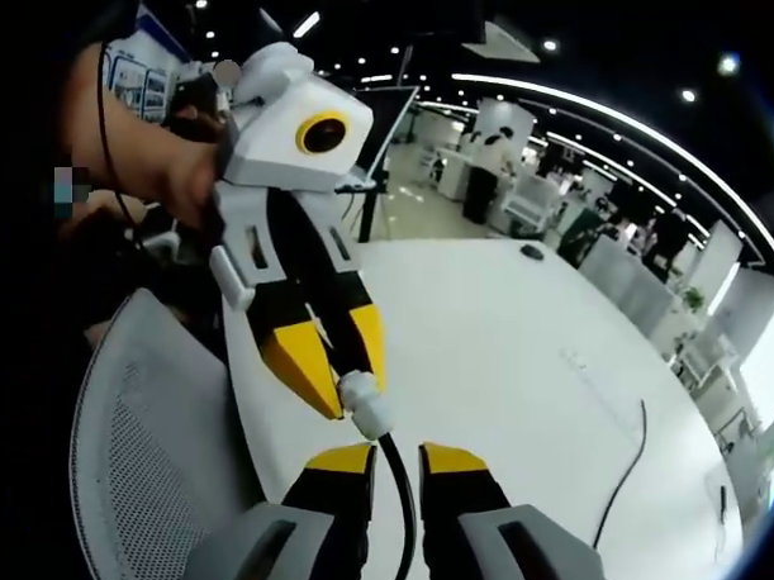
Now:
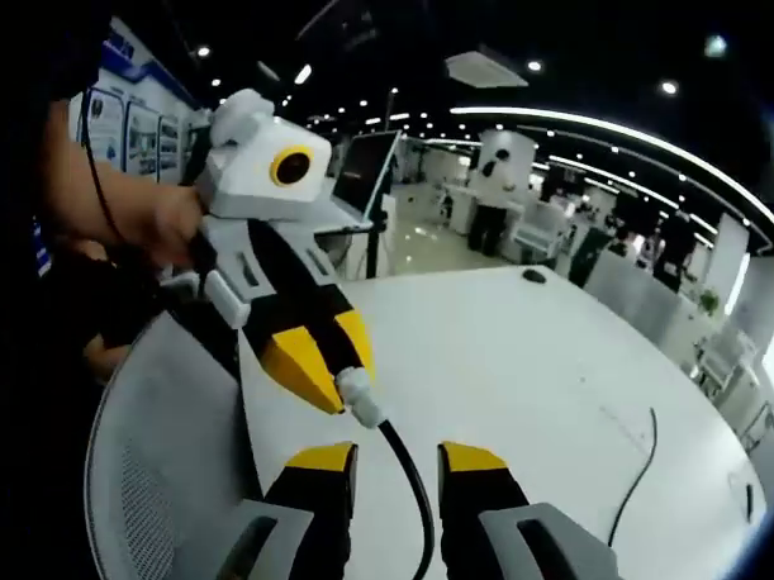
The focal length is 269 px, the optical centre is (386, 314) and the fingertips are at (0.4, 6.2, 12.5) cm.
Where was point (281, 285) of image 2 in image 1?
[294, 269]
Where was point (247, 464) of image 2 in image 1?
[242, 456]
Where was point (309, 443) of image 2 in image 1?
[321, 443]
